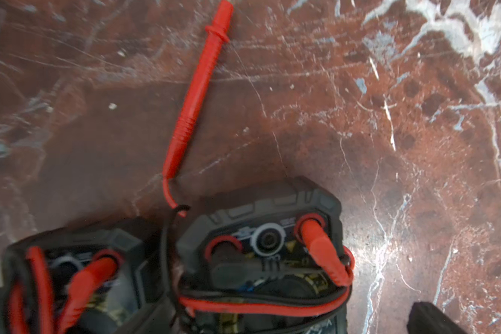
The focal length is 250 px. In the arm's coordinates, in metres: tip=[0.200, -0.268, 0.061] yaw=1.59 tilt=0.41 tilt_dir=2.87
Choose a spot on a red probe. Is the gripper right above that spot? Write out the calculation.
Red probe: at (217, 38)
Where the gripper would land: (287, 316)
Offset right in the picture: about -0.029 m
Offset up in the picture: about 0.111 m
Picture right, in the arm's axes = (cos(yaw), sin(yaw)) = (cos(1.59), sin(1.59)) = (-0.019, 1.000)
Picture up, in the arm's axes = (-sin(yaw), cos(yaw)) = (-1.000, -0.019)
Move = offset right * picture right + offset up * picture up = -0.029 * (-0.019, 1.000) + 0.111 * (-1.000, -0.019) = (-0.110, -0.031) m
New position = tip + move = (0.200, -0.268) + (-0.110, -0.031) = (0.090, -0.299) m
Distance to move = sqrt((-0.110)^2 + (-0.031)^2) = 0.114 m
Lined up (within 0.02 m)? 0.114 >= 0.02, so no
